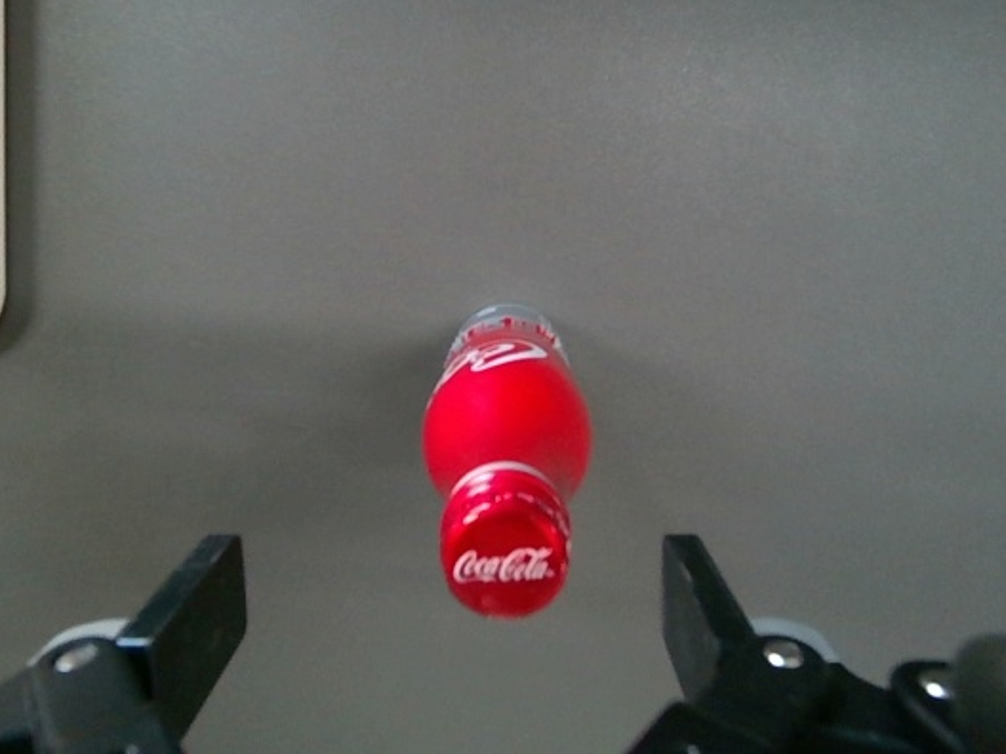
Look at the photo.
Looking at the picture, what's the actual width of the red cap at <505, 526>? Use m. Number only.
0.026

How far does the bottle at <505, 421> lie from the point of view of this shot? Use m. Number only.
0.188

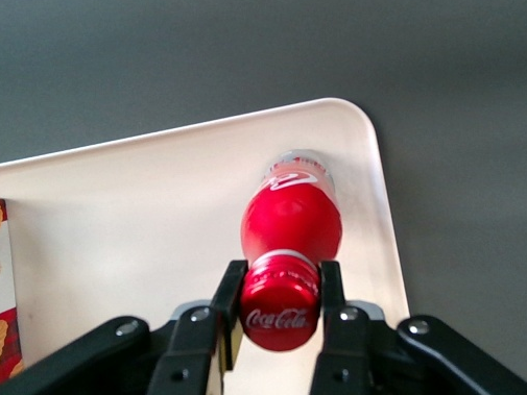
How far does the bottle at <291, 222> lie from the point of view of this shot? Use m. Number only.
0.165

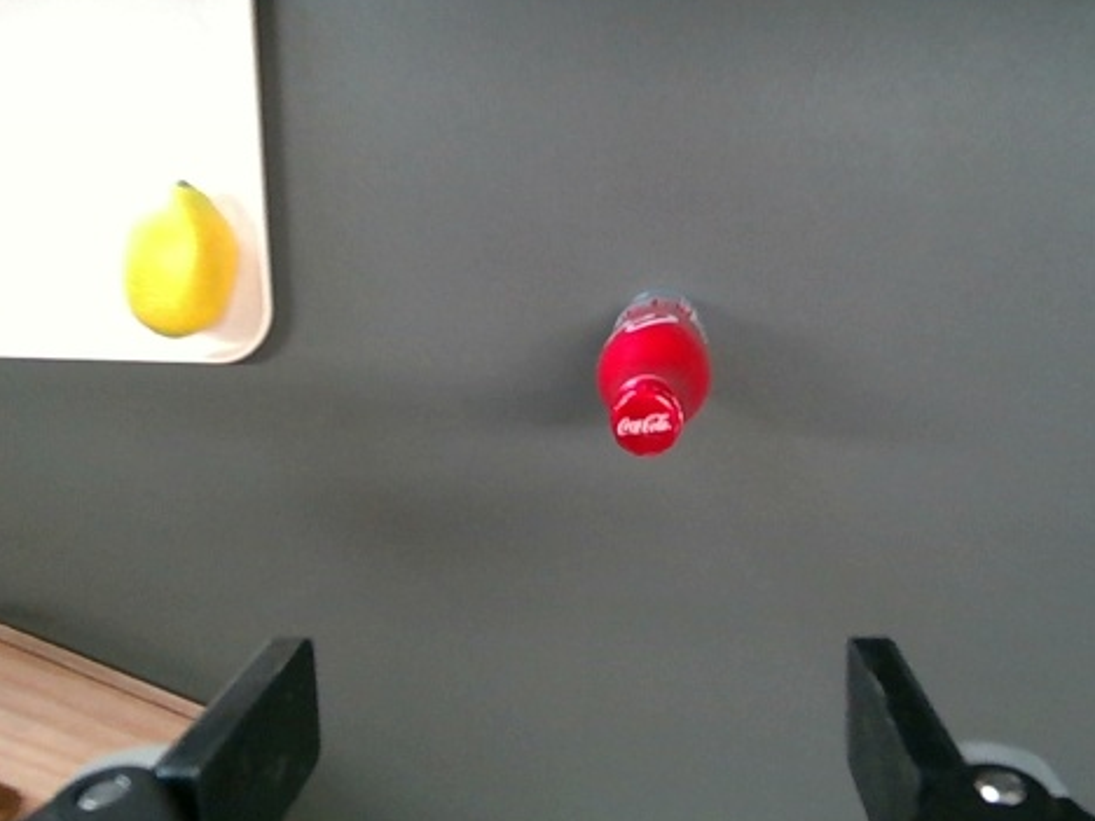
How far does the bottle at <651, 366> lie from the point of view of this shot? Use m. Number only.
0.364

